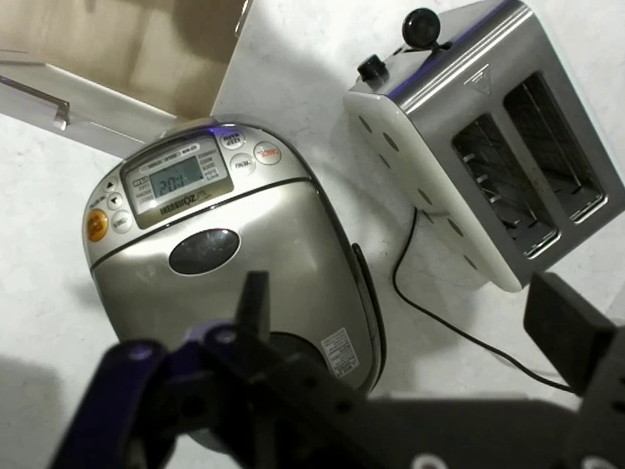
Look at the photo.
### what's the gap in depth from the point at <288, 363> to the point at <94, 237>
0.295 m

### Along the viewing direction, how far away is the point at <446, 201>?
0.440 m

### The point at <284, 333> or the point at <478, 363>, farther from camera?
The point at <478, 363>

